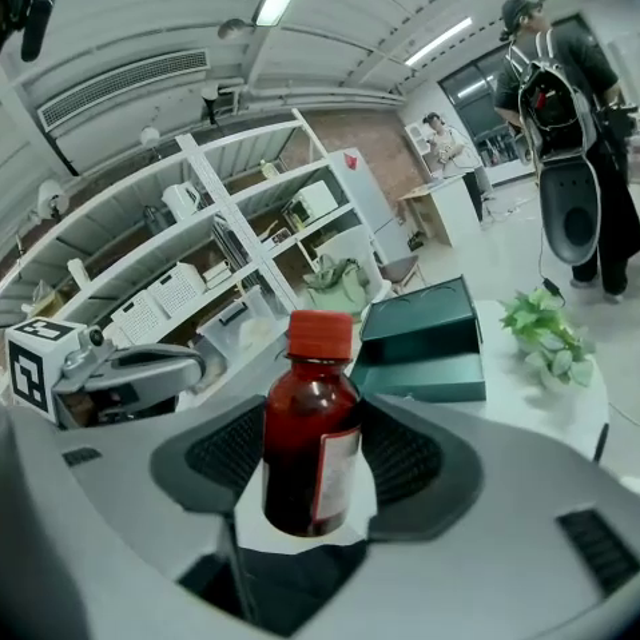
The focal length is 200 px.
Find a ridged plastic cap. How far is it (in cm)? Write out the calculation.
Pixel: (322, 334)
Opposite edges: (287, 333), (351, 337)
Apparent span = √((351 − 287)² + (337 − 333)²) = 64 px
Actual span ≈ 3.2 cm
Depth = focal length × actual span ÷ apparent span = 200 × 3.2 ÷ 64 = 10.0 cm
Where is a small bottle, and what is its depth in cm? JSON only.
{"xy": [307, 425], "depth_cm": 8.8}
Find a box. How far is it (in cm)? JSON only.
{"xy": [420, 321], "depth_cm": 37.4}
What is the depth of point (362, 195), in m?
1.718
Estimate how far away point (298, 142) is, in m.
2.146
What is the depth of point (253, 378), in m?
1.800
